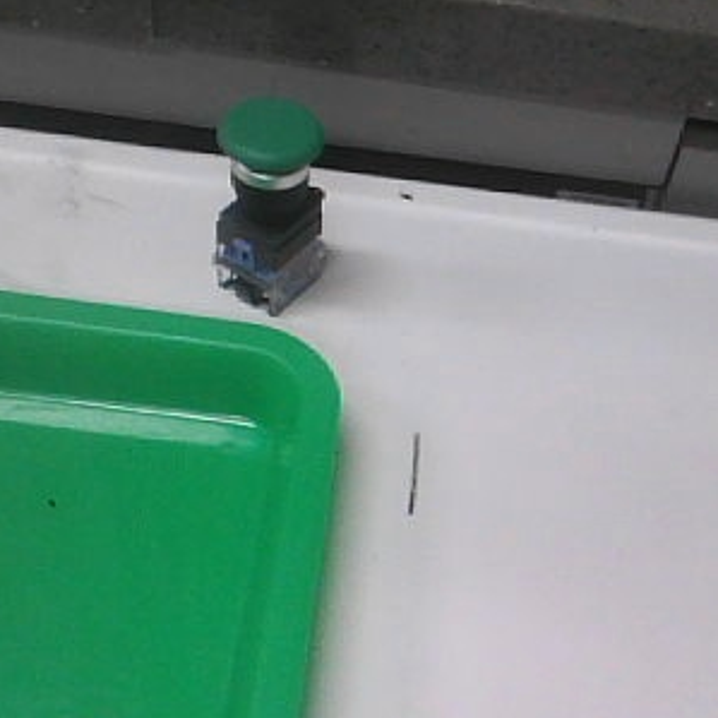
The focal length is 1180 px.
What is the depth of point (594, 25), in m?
0.464
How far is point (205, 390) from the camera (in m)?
0.431
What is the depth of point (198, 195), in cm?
51.1
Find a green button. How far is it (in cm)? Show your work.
Location: (272, 135)
Opposite edges: (234, 108), (312, 160)
Apparent size = √((312 - 234)² + (160 - 108)²) = 94 px
Real size ≈ 3.6 cm
Depth = focal length × real size / apparent size = 1180 × 3.6 / 94 = 45.2 cm
